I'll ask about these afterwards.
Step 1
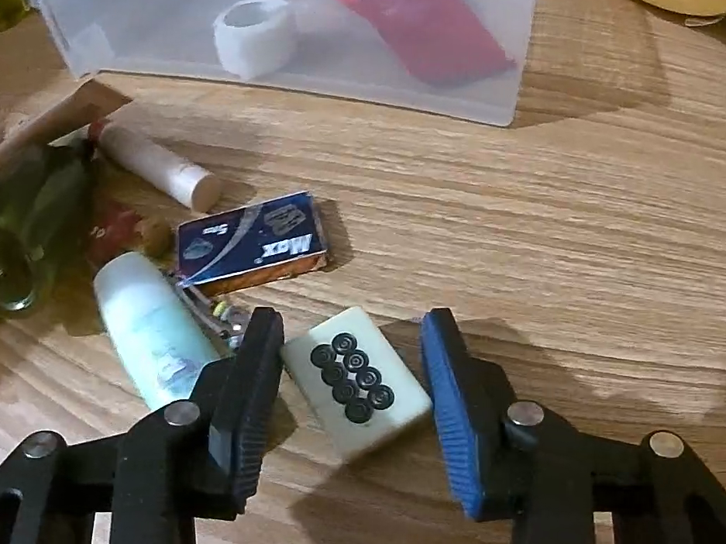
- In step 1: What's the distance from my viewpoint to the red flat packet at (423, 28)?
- 16.1cm
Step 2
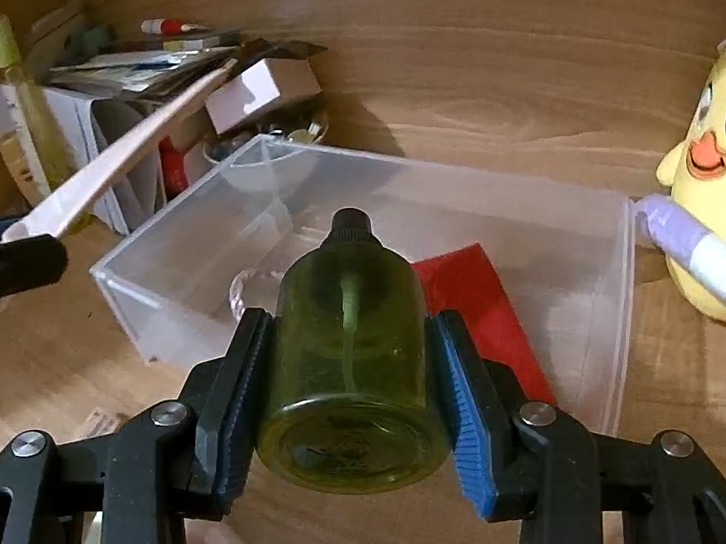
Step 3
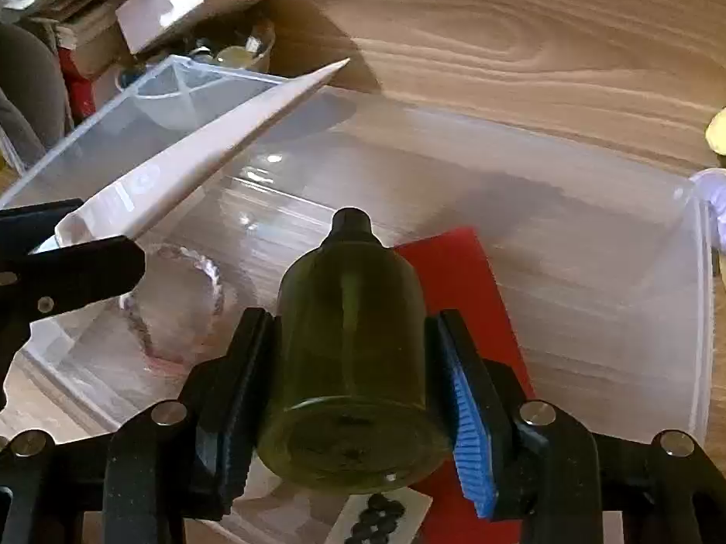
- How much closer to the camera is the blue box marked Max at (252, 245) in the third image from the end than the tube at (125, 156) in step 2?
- 2.6cm
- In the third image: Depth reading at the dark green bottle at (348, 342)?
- 9.5cm
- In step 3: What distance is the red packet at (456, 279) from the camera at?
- 18.2cm
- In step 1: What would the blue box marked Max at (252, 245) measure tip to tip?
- 4.9cm
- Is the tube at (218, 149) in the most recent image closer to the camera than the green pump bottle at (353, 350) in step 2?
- no
